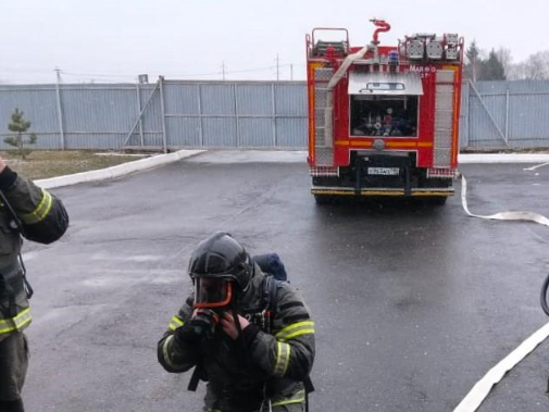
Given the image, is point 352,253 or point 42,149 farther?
point 42,149

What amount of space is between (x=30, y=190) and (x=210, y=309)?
1.09m

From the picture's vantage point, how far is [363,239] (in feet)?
34.9

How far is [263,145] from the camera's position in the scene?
2687 cm

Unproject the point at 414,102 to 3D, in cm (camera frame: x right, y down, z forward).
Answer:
(250, -184, 1343)

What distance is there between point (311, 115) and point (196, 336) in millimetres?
10270

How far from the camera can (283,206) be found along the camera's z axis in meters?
14.2

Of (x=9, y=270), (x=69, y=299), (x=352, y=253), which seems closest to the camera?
(x=9, y=270)

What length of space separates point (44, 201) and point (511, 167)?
18816mm

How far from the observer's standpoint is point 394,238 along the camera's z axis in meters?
10.7

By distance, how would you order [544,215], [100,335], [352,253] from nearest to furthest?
[100,335] < [352,253] < [544,215]

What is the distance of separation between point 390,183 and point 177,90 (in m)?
15.4

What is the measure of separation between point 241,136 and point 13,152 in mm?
7459

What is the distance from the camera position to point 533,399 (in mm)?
4808

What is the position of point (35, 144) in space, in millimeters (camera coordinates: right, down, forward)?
(-8172, -2089, 27581)

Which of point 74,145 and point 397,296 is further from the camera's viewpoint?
point 74,145

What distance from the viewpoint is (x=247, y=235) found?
11246mm

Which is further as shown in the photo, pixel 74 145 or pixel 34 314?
pixel 74 145

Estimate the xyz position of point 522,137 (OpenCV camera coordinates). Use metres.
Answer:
(8.56, -2.39, 25.60)

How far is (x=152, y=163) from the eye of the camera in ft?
75.1

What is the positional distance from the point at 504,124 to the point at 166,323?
69.3 feet

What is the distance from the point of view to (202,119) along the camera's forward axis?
27168mm

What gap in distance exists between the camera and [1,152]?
88.1 ft
